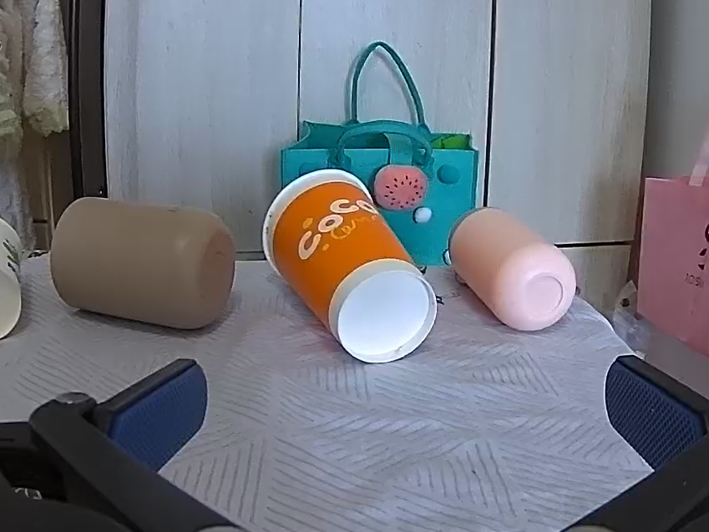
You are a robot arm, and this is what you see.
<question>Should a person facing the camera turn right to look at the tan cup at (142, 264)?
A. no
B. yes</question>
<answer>B</answer>
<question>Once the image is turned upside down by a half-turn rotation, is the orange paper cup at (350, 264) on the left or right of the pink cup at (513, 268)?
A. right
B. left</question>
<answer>A</answer>
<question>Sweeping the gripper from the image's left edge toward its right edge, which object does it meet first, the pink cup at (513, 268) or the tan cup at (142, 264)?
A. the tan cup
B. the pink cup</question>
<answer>A</answer>
